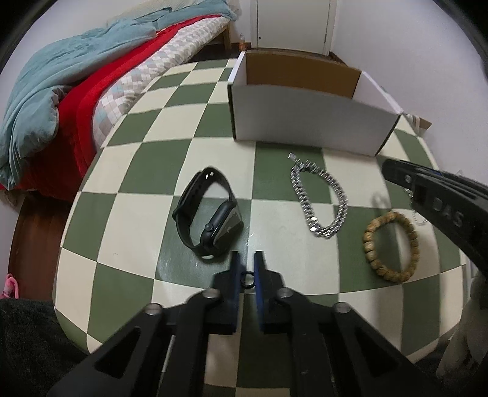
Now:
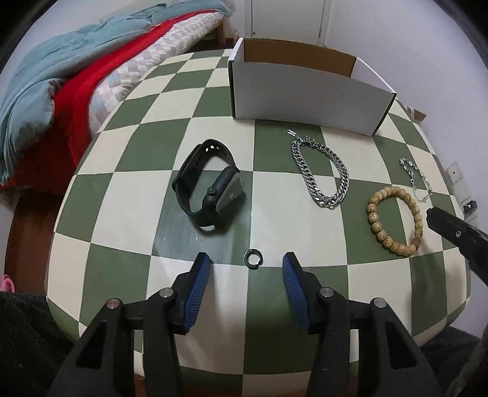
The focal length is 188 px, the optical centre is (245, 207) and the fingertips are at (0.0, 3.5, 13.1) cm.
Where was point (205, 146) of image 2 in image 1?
[205, 173]
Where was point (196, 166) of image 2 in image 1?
[196, 193]
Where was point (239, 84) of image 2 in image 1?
[240, 108]
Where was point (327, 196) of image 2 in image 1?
[324, 226]
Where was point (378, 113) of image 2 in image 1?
[382, 135]
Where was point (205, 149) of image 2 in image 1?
[205, 176]
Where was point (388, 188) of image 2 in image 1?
[387, 214]
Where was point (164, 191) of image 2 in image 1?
[165, 217]
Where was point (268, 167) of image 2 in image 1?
[267, 194]
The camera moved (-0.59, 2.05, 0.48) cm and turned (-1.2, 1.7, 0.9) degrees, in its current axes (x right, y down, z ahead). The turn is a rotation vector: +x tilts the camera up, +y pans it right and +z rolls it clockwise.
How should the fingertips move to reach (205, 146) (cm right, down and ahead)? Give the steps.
Match in image 1: (205, 173)
Lens distortion: too large to triangulate
Estimated depth ≈ 15.6 cm
Right of the camera ≈ -3.5 cm
Down from the camera ≈ -5.3 cm
Offset = (right, down, depth) - fingertips = (-3.5, -5.3, 15.6) - (0.0, 3.5, 13.1) = (-3.5, -8.8, 2.5) cm
Would closing now pinch that exact spot? no
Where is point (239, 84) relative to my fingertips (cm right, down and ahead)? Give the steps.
Match in image 1: (240, 108)
Lens distortion: too large to triangulate
Estimated depth ≈ 15.1 cm
Right of the camera ≈ -0.6 cm
Down from the camera ≈ -11.7 cm
Offset = (right, down, depth) - fingertips = (-0.6, -11.7, 15.1) - (0.0, 3.5, 13.1) = (-0.6, -15.2, 2.0) cm
Would closing now pinch that exact spot? no
